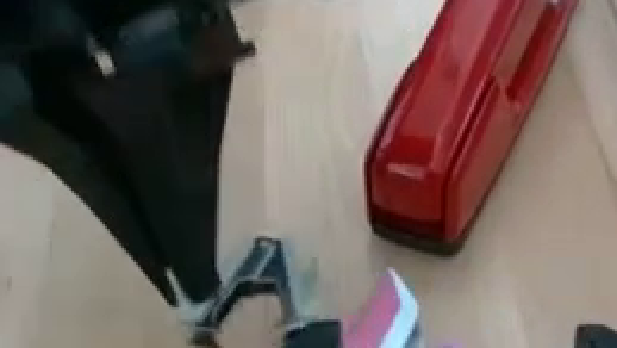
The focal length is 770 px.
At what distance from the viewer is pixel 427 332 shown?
271 millimetres

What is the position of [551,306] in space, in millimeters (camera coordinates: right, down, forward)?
(88, 47, 268)

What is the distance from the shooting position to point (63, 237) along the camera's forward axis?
1.104ft

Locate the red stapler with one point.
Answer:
(480, 29)

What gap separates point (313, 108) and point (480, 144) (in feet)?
0.332

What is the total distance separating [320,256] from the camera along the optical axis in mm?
304

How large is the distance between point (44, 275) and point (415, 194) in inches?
6.21

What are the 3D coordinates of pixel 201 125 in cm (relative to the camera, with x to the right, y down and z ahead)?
(-3.0, -1.4, 23.1)

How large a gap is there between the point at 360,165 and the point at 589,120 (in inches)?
3.92

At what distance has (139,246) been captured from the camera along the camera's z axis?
24.5cm

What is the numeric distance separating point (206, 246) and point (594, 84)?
19.1cm

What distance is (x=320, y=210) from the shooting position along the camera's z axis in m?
0.318

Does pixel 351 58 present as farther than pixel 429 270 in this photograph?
Yes

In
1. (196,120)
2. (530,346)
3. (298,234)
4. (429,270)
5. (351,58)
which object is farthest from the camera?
(351,58)

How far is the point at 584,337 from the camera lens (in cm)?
9.8

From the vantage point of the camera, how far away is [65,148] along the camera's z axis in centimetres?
23.1

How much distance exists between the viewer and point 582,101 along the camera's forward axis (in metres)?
0.329

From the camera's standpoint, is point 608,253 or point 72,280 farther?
point 72,280
